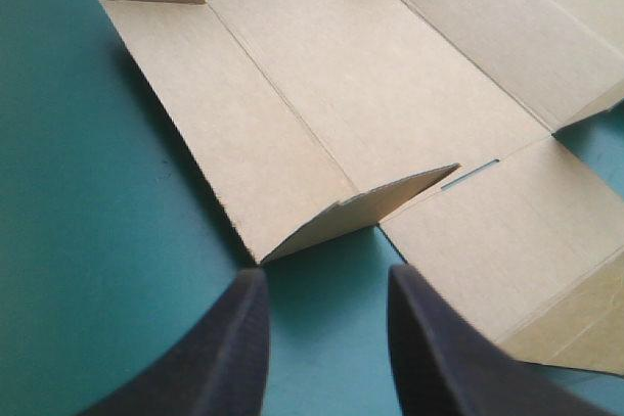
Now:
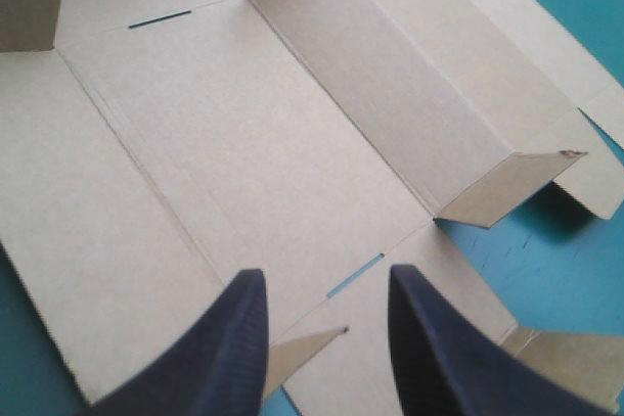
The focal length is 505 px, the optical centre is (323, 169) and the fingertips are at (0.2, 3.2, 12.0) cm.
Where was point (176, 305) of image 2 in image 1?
[305, 177]
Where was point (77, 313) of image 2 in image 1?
[225, 167]
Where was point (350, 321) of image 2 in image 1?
[465, 209]
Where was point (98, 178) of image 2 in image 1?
[241, 87]
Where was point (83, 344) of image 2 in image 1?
[230, 188]
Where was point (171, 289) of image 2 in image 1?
[300, 166]
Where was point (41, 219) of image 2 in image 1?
[199, 105]
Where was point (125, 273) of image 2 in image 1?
[263, 149]
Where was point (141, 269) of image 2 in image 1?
[276, 148]
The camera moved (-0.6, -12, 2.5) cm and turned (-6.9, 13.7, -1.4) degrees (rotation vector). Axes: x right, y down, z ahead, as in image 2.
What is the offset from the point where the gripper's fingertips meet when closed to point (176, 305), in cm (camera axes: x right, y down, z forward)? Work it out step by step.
Match in image 1: (305, 177)
Lens distortion: small
Without the rotation = (305, 177) rotated by (6.9, -13.7, 1.4) degrees = (181, 113)
Shift in y = 113 − 305 = -192 px
Pixels from centre = 113 − 169 = -56 px
Depth = (focal length × move down − pixels from centre × move ahead) / shift = (505 × (-12) − (-56) × 2.5) / (-192) = (-6060 − (-140)) / (-192) = -5920 / (-192) = 30.8 cm
Right of the camera = (x − centre x) × depth / focal length = (176 − 323) × 30.8 / 505 = -9.0 cm
Down from the camera = (y − centre y) × depth / focal length = (305 − 169) × 30.8 / 505 = 8.3 cm
From the fingertips = (right, down, depth) − fingertips = (-9.0, 8.3, 30.8) − (0.2, 3.2, 12.0) = (-9.2, 5.1, 18.8) cm
If I closed now, would that point be between the fingertips? no
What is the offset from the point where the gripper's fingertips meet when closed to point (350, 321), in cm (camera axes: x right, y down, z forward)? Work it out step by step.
Match in image 1: (465, 209)
Lens distortion: small
Without the rotation = (465, 209) rotated by (6.9, -13.7, 1.4) degrees = (340, 149)
Shift in y = 149 − 321 = -172 px
Pixels from centre = 149 − 169 = -20 px
Depth = (focal length × move down − pixels from centre × move ahead) / shift = (505 × (-12) − (-20) × 2.5) / (-172) = (-6060 − (-50)) / (-172) = -6010 / (-172) = 34.9 cm
Right of the camera = (x − centre x) × depth / focal length = (350 − 323) × 34.9 / 505 = 1.9 cm
Down from the camera = (y − centre y) × depth / focal length = (321 − 169) × 34.9 / 505 = 10.5 cm
From the fingertips = (right, down, depth) − fingertips = (1.9, 10.5, 34.9) − (0.2, 3.2, 12.0) = (1.7, 7.3, 22.9) cm
If I closed now, would that point be between the fingertips? no
